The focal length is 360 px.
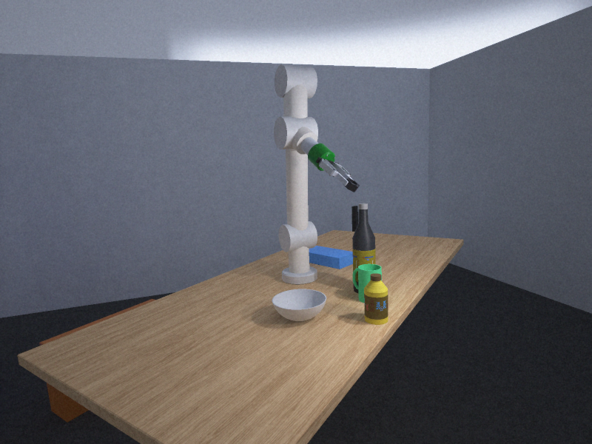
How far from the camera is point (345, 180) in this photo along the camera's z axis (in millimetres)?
1011

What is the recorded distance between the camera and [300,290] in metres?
1.134

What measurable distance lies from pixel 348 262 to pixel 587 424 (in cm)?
157.2

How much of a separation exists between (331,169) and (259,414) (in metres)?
0.641

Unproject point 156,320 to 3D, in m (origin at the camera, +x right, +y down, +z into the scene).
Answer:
(-0.420, 0.295, 1.088)

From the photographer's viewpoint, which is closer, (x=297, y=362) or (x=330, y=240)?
(x=297, y=362)

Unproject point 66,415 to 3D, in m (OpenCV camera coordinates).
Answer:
(-1.296, 1.095, 2.043)

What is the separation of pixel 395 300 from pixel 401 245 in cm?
75.5

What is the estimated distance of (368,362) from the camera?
846 millimetres

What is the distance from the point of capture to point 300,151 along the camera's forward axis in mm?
1167

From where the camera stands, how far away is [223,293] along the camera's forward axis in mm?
1286

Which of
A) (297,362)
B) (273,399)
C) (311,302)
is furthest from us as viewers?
(311,302)

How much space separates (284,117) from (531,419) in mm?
2020

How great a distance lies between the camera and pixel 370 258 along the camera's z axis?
119.5 centimetres

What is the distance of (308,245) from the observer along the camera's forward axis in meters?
1.352

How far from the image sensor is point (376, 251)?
1.761m

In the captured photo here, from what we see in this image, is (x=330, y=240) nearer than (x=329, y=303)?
No
